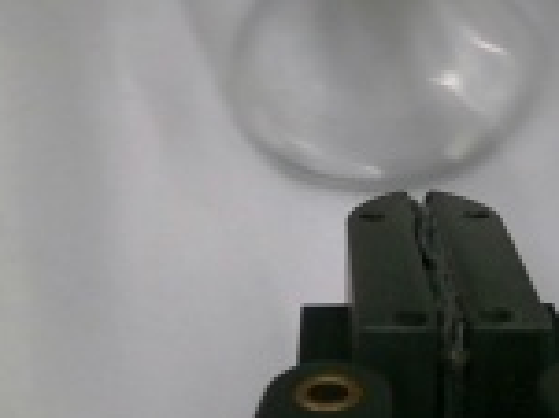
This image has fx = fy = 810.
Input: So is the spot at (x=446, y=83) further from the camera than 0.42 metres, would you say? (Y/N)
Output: N
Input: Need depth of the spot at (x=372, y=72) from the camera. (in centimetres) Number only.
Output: 19.2
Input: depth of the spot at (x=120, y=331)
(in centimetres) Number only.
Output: 17.4
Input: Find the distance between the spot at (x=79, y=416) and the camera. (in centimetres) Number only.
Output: 16.7
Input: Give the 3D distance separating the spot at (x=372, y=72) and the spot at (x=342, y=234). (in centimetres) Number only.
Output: 4.3
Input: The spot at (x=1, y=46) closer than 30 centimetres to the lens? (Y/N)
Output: Y
